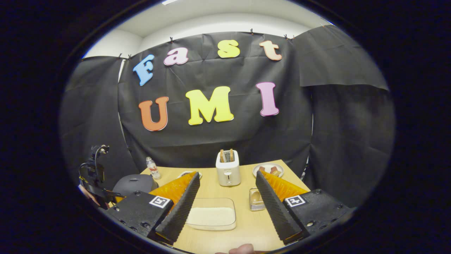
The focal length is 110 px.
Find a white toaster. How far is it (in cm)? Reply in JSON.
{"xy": [227, 168], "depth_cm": 55.0}
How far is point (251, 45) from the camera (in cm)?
80.7
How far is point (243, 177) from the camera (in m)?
0.65
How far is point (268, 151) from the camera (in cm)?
94.4
